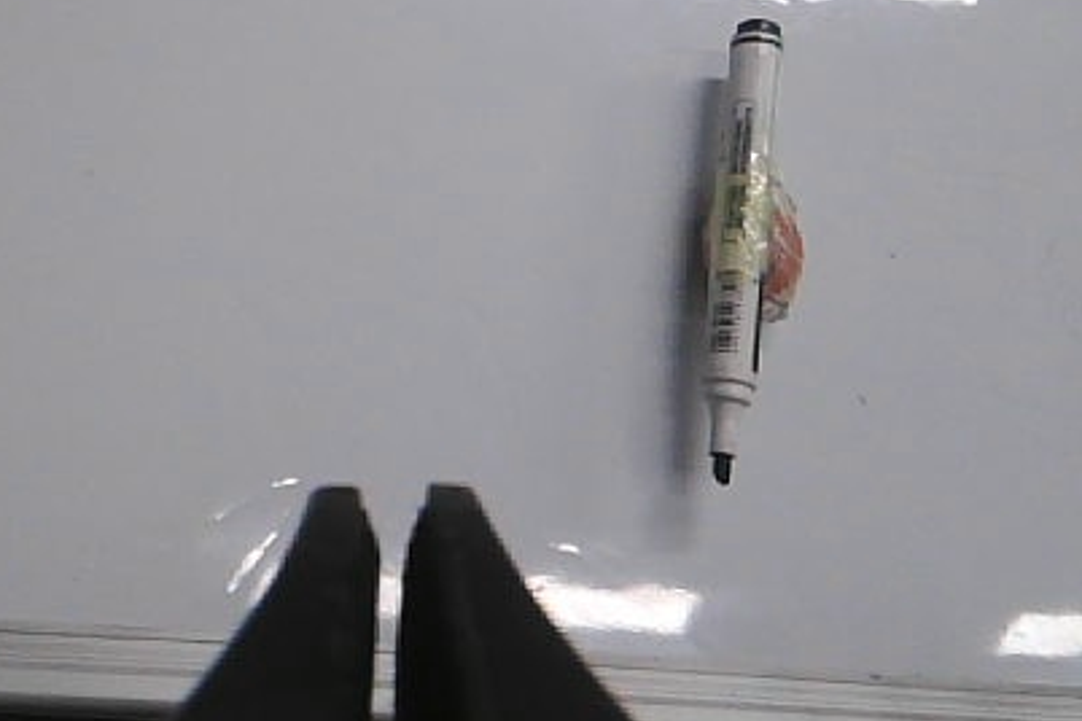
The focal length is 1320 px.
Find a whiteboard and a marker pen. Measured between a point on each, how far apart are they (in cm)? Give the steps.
Whiteboard: pixel (28, 211), depth ≈ 36.2 cm
Marker pen: pixel (738, 230), depth ≈ 36.7 cm
Gap across the image ≈ 19.5 cm
Depth gap = 36.7 - 36.2 = 0.5 cm
Straight-line distance = sqrt(gap across the image^2 + depth gap^2) = sqrt(19.5^2 + 0.5^2) = 19.5 cm
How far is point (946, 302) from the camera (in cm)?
39.6
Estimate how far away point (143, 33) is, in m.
0.385
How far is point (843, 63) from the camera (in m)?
0.418
